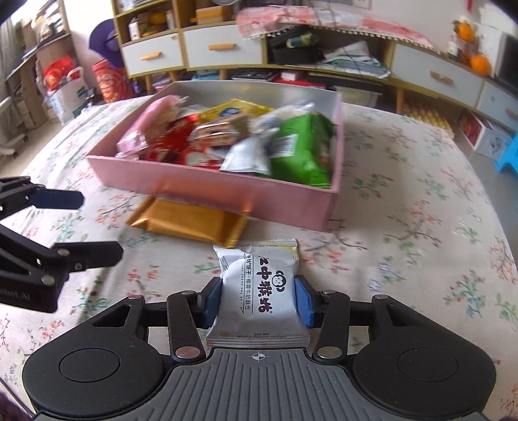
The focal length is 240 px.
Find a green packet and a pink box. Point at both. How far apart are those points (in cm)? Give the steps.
Green packet: pixel (299, 149), depth ≈ 18.2 cm
Pink box: pixel (299, 205), depth ≈ 17.7 cm
Offset across the image ≈ 4.5 cm
Depth offset = 18.2 - 17.7 = 0.5 cm
Straight-line distance = sqrt(offset across the image^2 + depth offset^2) = sqrt(4.5^2 + 0.5^2) = 4.5 cm
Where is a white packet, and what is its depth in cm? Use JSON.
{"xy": [258, 313], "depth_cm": 12.0}
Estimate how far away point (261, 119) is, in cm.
23.0
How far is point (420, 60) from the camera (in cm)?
65.5
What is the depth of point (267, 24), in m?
0.731
